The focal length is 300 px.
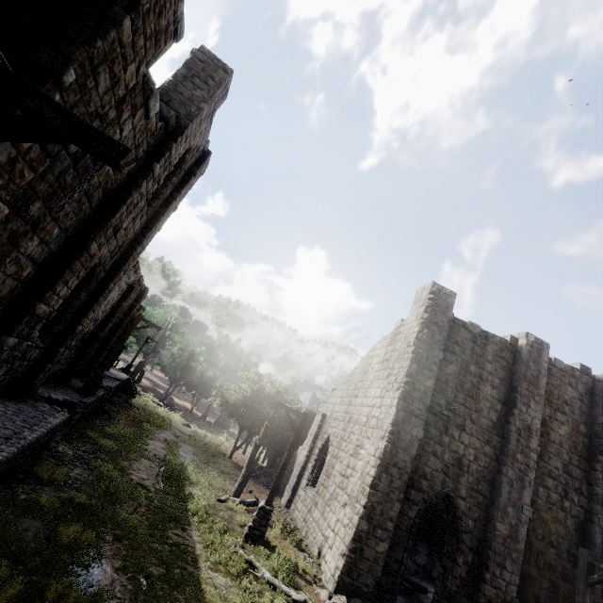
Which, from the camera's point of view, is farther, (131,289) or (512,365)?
(131,289)

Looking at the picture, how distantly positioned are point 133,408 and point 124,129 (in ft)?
87.4

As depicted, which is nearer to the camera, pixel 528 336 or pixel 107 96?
pixel 107 96

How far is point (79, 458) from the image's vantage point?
1096cm

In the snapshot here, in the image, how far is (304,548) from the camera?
42.3 ft

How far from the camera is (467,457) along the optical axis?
12.1m

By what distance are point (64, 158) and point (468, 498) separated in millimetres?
16200

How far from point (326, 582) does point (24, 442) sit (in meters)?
10.2

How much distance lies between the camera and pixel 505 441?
12.4 m

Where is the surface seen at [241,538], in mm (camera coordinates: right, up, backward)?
(-2037, -8068, -10266)

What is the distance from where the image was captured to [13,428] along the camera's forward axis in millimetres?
8031

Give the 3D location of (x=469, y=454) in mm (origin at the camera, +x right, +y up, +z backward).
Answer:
(6790, -6181, -12172)

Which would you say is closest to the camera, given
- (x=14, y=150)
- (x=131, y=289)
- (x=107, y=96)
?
(x=14, y=150)

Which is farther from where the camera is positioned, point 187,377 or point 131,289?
point 187,377

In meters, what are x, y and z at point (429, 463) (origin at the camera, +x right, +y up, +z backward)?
(4.99, -6.31, -11.77)

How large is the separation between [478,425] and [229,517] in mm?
10917

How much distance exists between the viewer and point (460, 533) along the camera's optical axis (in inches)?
441

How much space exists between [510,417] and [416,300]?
6.21m

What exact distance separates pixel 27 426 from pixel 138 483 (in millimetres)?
4379

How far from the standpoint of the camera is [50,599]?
4.81m

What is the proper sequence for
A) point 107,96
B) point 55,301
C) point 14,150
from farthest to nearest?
point 55,301 > point 107,96 > point 14,150

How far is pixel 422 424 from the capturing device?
1178cm

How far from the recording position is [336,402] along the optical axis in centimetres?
1964
